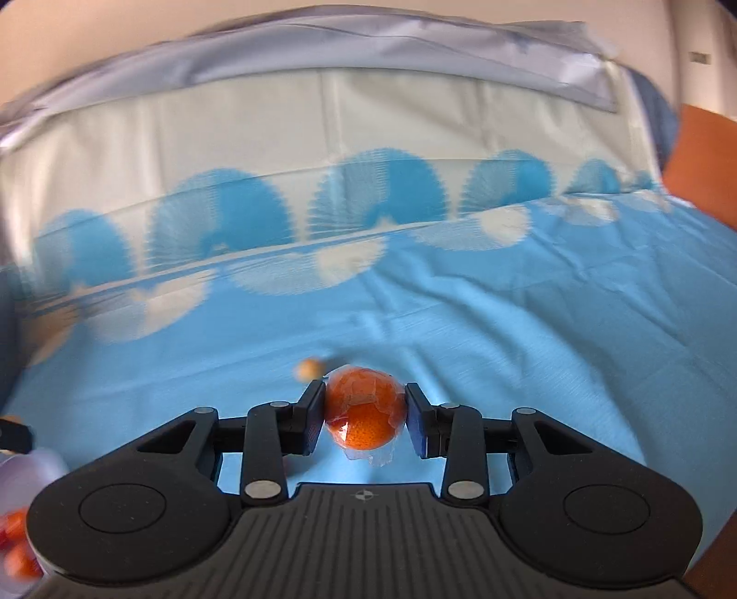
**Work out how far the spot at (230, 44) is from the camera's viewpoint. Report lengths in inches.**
~16.7 in

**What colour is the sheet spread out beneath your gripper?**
blue

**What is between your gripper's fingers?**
a round orange item in clear wrapping

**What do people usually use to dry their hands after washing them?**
a towel

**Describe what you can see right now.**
A black gripper holds a round, shiny item over a bed with patterned covers, with a small round object lying further back and part of a bowl at the left edge.

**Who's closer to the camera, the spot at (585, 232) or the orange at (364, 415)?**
The orange at (364, 415)

